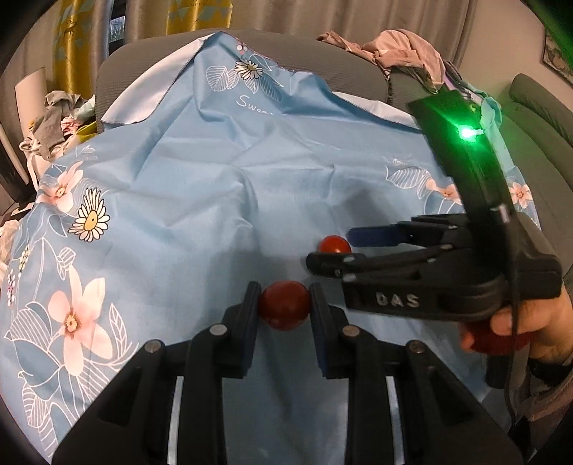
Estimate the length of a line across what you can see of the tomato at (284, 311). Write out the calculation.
Actual span ≈ 2.7 cm
Opposite edges: (284, 280), (284, 331)
Span in pixels = 331 − 280 = 51 px
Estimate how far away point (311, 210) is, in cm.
23.0
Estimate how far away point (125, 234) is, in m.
0.163
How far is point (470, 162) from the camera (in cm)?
6.1
